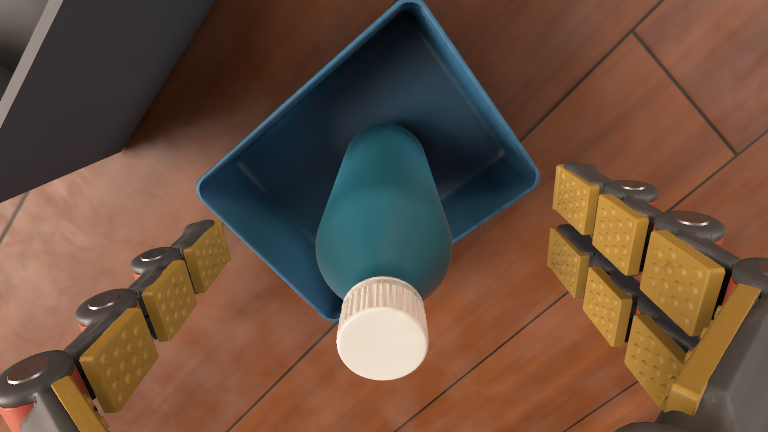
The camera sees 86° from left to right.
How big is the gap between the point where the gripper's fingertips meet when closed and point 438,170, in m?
0.152

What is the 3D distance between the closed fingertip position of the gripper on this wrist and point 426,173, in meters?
0.056

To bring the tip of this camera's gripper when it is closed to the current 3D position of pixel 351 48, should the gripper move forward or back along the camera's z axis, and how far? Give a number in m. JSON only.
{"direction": "forward", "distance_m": 0.047}

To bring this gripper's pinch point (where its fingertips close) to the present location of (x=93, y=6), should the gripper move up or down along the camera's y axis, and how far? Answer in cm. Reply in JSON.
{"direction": "up", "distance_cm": 9.1}

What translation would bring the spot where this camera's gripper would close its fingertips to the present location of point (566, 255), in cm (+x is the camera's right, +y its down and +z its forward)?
(6.7, 1.0, -1.4)

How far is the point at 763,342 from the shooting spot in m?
0.070

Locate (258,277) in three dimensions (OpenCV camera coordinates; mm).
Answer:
(-107, 53, 352)

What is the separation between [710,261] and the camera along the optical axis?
9.0 cm

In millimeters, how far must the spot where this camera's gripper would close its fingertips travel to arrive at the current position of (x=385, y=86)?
151

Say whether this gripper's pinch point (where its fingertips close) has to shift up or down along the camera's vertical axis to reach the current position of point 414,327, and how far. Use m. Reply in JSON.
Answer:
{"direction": "down", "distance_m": 0.028}

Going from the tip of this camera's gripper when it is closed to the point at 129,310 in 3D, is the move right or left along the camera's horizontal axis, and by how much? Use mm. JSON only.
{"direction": "left", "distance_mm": 70}

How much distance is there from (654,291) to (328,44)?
0.245m

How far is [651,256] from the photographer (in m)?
0.105

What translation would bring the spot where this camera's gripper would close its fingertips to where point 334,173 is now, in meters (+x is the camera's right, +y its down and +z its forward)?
(-0.039, -0.037, 0.143)

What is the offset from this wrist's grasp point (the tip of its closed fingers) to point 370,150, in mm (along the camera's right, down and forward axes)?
(-9, -40, 56)

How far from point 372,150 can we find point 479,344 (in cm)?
23.8

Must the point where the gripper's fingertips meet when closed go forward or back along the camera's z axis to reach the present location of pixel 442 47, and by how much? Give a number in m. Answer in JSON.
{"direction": "forward", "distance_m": 0.072}

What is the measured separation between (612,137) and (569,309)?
152 millimetres

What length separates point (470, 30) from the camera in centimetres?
27.5

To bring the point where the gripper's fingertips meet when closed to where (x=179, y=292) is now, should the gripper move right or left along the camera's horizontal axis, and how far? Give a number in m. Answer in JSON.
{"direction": "left", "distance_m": 0.067}
